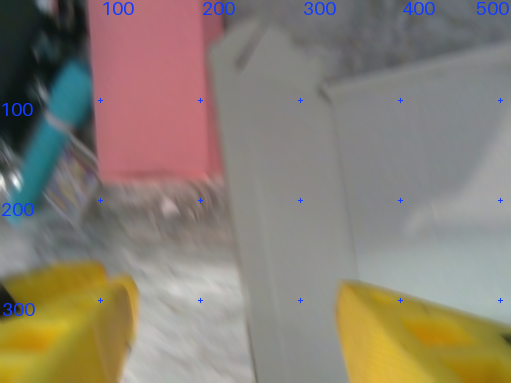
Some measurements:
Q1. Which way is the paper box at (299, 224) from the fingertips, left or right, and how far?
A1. Right 1.6 in

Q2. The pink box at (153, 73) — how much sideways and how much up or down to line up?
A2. Left 2.8 in and up 0.6 in

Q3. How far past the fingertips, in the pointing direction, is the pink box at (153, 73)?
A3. 10.5 in

